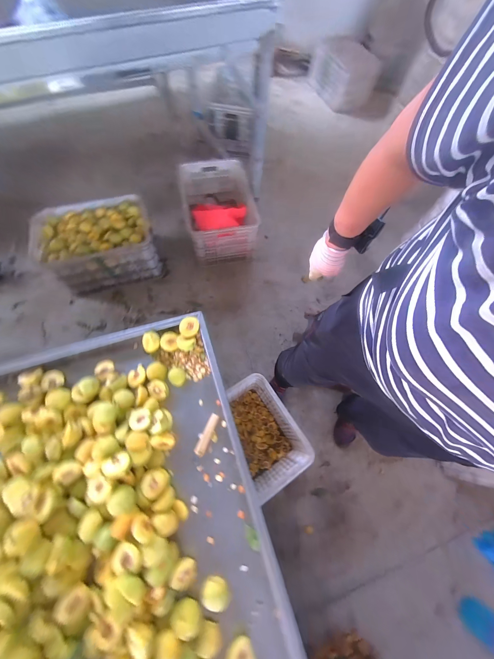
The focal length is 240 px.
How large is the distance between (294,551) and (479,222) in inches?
47.02

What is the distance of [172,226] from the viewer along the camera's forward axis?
159.5cm

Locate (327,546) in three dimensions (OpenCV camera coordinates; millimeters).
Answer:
(320, 864, 946)

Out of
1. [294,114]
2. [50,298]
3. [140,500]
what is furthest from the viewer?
[294,114]

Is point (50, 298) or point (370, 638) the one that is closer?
point (370, 638)

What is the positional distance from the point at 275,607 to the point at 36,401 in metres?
0.844

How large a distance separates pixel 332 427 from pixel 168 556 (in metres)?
0.783

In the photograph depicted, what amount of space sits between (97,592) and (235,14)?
1.637 m

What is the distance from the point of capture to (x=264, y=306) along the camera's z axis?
1.324 m

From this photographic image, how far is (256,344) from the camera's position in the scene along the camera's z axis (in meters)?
1.238

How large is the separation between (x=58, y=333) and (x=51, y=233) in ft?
1.690

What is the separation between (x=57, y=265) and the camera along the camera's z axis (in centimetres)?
111.4

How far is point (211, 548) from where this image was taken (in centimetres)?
60.4

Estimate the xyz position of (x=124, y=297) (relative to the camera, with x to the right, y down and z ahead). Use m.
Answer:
(-0.711, -0.186, 1.371)

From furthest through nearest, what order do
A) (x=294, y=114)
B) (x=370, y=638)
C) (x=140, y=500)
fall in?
(x=294, y=114), (x=370, y=638), (x=140, y=500)

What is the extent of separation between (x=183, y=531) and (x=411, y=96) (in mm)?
2888

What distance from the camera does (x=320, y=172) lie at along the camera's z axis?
5.666 ft

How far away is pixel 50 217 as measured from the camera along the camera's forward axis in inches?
48.71

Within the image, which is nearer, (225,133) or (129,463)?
(129,463)

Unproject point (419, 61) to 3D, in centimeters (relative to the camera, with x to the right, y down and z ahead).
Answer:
(120.6, -187.3, 165.8)

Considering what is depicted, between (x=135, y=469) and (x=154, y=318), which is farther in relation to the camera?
(x=154, y=318)

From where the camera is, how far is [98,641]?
50.9cm

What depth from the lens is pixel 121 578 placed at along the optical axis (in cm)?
51.2
